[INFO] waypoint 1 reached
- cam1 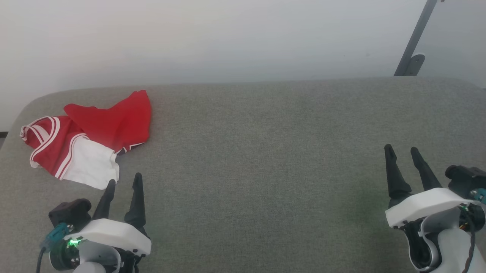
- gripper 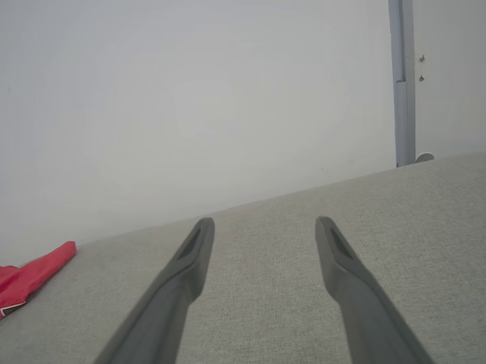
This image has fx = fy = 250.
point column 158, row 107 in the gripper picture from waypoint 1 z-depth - 56.6cm
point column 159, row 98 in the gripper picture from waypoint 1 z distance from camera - 55.7cm
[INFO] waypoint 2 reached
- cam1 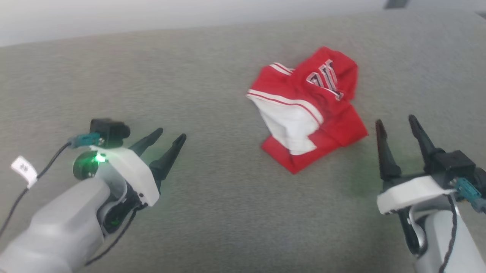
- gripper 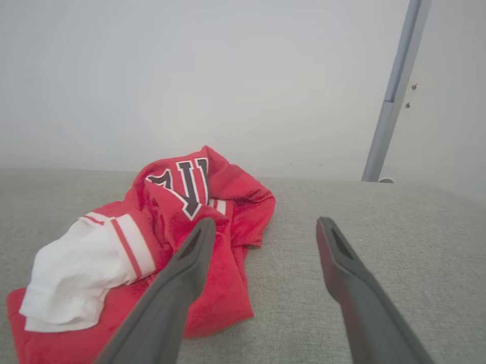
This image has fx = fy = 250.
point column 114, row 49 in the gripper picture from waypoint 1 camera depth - 52.2cm
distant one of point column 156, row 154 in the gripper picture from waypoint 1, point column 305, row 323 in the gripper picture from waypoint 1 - Point column 156, row 154 in the gripper picture from waypoint 1
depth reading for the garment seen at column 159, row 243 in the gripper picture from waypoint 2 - 19.1cm
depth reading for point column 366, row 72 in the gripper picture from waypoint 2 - 47.4cm
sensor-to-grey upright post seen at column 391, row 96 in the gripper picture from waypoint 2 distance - 50.3cm
